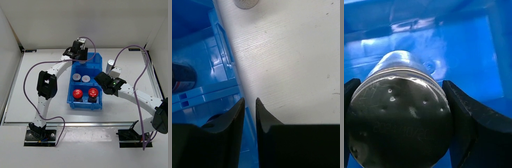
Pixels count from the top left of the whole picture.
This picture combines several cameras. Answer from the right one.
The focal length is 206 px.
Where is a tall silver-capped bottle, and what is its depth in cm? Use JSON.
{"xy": [398, 128], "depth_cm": 10.1}
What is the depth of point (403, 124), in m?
0.101
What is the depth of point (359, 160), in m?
0.102
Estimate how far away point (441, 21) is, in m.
0.269
